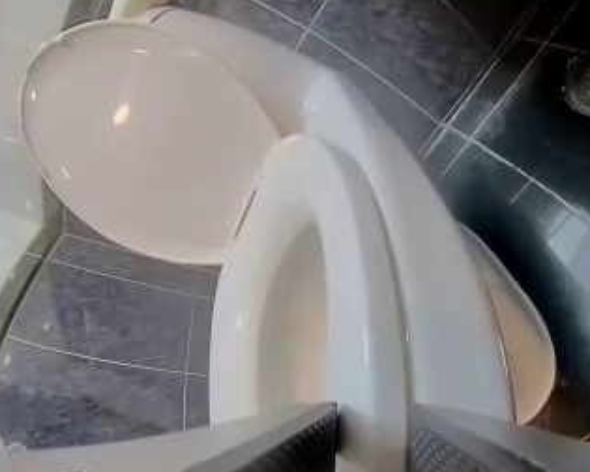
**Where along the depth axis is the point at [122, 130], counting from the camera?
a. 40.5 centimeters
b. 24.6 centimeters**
a.

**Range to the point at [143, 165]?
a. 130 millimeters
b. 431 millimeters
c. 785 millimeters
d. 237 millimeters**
b.

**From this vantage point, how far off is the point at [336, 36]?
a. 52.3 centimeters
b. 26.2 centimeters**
a.

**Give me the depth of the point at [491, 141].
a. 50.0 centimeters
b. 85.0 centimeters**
a.

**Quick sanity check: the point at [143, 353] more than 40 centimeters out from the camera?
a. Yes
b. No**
a.

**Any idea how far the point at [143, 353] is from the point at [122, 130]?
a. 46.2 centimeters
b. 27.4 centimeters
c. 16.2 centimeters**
a.

